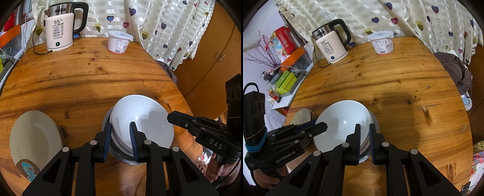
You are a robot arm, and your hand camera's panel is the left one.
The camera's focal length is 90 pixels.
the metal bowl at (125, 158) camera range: 12.7 cm
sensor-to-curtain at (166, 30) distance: 56.9 cm
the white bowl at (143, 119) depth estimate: 17.3 cm
